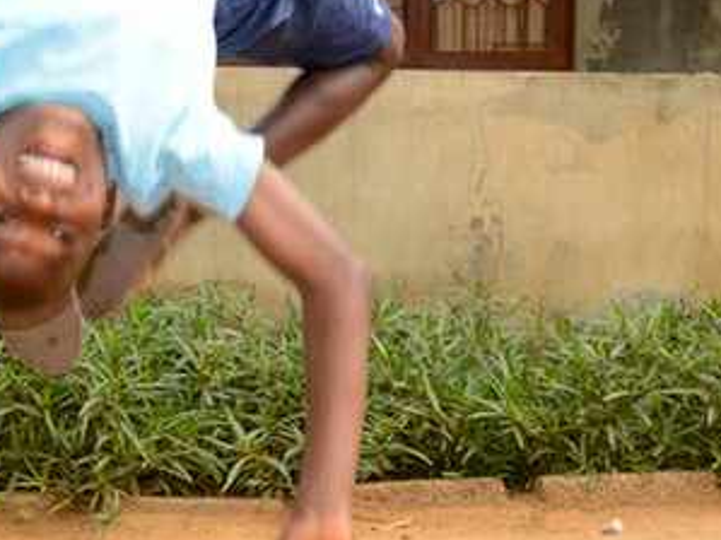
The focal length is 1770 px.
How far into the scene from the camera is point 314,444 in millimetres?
2523

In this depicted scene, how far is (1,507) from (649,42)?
4749 mm

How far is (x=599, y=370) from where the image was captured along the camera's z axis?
5.98 meters

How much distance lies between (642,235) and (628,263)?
117mm

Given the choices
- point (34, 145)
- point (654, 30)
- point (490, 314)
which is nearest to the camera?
point (34, 145)

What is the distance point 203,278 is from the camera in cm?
639

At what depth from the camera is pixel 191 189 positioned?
2407mm

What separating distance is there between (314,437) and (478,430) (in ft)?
10.9

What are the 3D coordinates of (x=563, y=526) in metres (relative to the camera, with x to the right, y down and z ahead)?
(0.61, 0.79, 5.60)

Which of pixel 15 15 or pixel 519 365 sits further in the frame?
pixel 519 365

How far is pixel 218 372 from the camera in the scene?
574 cm

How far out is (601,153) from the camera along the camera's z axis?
258 inches

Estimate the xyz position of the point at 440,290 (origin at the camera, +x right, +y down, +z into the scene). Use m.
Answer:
(0.28, 0.07, 6.52)

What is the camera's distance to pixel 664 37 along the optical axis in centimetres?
897

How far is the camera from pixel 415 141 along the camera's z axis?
647cm

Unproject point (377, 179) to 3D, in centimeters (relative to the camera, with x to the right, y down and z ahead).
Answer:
(6, -33, 646)

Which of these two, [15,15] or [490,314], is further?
[490,314]

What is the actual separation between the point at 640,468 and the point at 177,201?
307 centimetres

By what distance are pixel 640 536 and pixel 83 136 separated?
3593 mm

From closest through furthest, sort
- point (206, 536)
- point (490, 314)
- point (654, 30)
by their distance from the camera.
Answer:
point (206, 536) < point (490, 314) < point (654, 30)

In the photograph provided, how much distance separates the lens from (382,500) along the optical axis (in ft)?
18.5

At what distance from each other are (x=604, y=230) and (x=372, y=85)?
3110 millimetres
